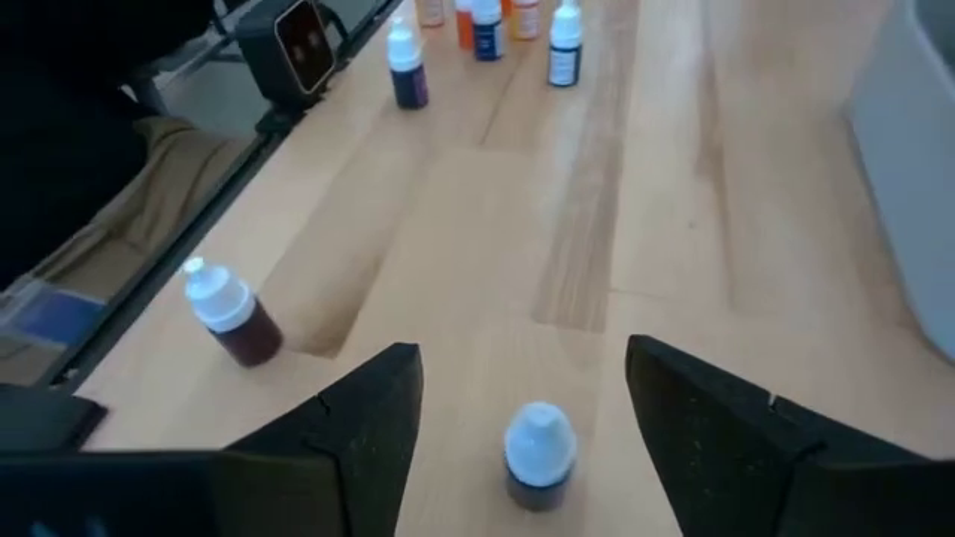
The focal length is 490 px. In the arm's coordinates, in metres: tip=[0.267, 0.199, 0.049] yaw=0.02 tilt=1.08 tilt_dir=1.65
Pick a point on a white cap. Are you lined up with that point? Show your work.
White cap: at (539, 437)
Going straight down, the gripper lands at: (530, 400)
Error right in the picture: about 0.002 m
Error up in the picture: about -0.009 m
Picture right, in the arm's axes = (cos(yaw), sin(yaw)) = (cos(0.02), sin(0.02)) = (1.000, 0.020)
Picture up, in the arm's axes = (-sin(yaw), cos(yaw)) = (-0.020, 1.000)
Move = error right * picture right + error up * picture up = 0.002 * (1.000, 0.020) + (-0.009) * (-0.020, 1.000) = (0.002, -0.009) m
Target = tip + move = (0.267, 0.199) + (0.002, -0.009) = (0.269, 0.190) m
Distance to move = sqrt(0.002^2 + (-0.009)^2) = 0.009 m
Lined up (within 0.02 m)? 0.009 < 0.02, so yes
